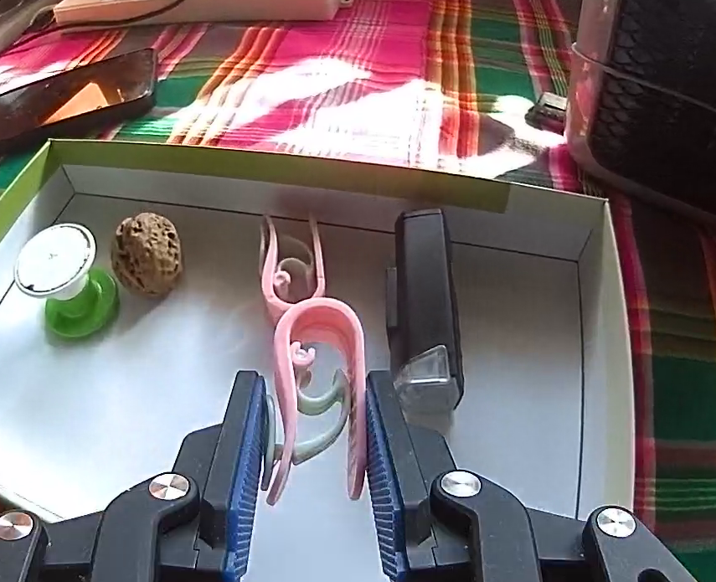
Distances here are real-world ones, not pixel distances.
Point x=533, y=435 and point x=588, y=503 sit about 3.0 cm from each other.
The distance between the lens and point x=552, y=159 is 23.8 cm.
The distance of point x=688, y=491 from point x=552, y=159 is about 16.6 cm.
The actual distance between point x=147, y=186 and point x=157, y=258 is close to 5.6 cm.
In camera coordinates, point x=147, y=186 has a depth of 21.2 cm.
Ranking point x=18, y=525 and point x=157, y=258 by depth, the farther comes out as point x=157, y=258.
